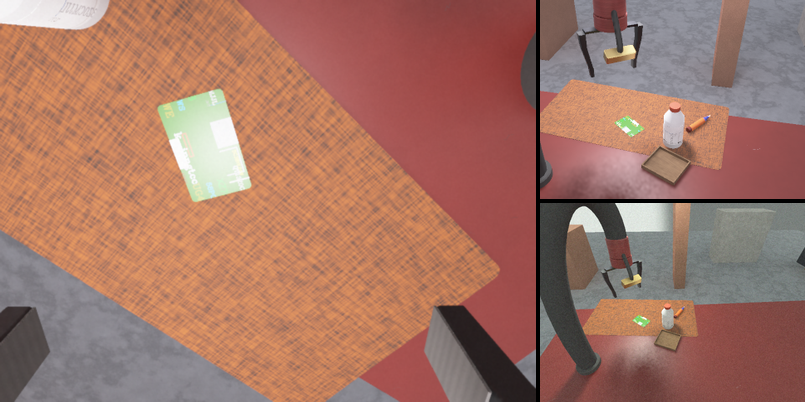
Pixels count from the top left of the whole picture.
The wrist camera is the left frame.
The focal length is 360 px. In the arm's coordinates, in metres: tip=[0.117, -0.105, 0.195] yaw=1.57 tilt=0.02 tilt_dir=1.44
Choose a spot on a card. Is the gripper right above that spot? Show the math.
Card: pixel (205, 145)
Where the gripper would land: (253, 140)
Error right in the image ≈ -0.039 m
Error up in the image ≈ -0.003 m
Image right, in the arm's axes = (cos(yaw), sin(yaw)) = (cos(1.57), sin(1.57)) = (0.001, 1.000)
Image up, in the arm's axes = (-sin(yaw), cos(yaw)) = (-1.000, 0.001)
Move = error right * image right + error up * image up = -0.039 * (0.001, 1.000) + (-0.003) * (-1.000, 0.001) = (0.003, -0.039) m
New position = tip + move = (0.117, -0.105) + (0.003, -0.039) = (0.120, -0.144) m
Length of the move = sqrt(0.003^2 + (-0.039)^2) = 0.039 m
Lined up (within 0.02 m)? 0.039 >= 0.02, so no
